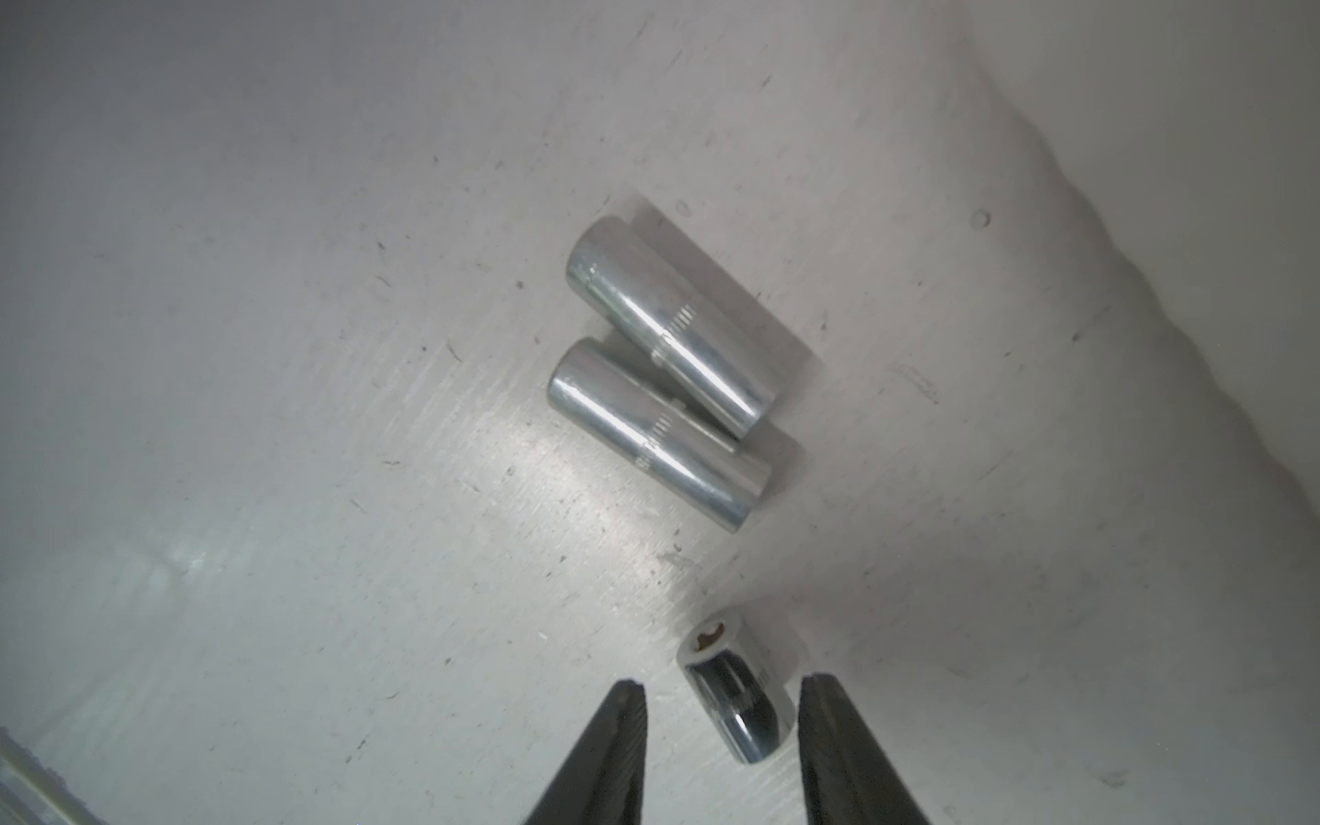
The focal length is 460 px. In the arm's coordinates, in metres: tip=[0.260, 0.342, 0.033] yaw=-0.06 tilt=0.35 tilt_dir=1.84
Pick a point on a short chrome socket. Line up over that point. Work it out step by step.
Short chrome socket: pixel (740, 696)
Going straight down, the gripper lands at: (707, 661)
Gap right in the image ≈ 0.007 m
Gap up in the image ≈ -0.008 m
Image right, in the arm's axes = (cos(yaw), sin(yaw)) = (cos(-0.06), sin(-0.06)) = (0.998, -0.060)
Image up, in the arm's axes = (-sin(yaw), cos(yaw)) = (0.060, 0.998)
Move = gap right * image right + gap up * image up = 0.007 * (0.998, -0.060) + (-0.008) * (0.060, 0.998) = (0.007, -0.008) m
Target = tip + move = (0.260, 0.342) + (0.007, -0.008) = (0.267, 0.334) m
Distance to move = sqrt(0.007^2 + (-0.008)^2) = 0.011 m
Lined up already (within 0.02 m)? 0.011 < 0.02, so yes
